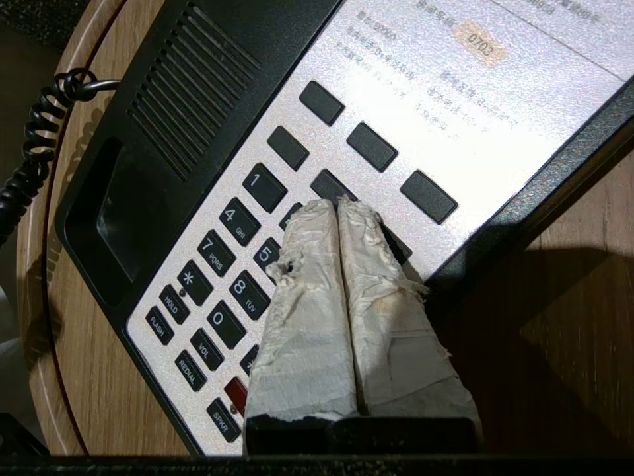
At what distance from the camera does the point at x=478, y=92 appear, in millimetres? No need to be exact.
Roughly 114 millimeters.

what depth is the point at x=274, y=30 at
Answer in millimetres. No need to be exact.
Roughly 144 millimeters.

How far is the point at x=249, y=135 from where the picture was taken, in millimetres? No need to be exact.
Roughly 149 millimeters.

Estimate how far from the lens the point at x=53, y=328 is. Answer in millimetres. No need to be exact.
Roughly 253 millimeters.

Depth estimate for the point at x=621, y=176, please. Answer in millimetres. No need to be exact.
Roughly 143 millimeters.

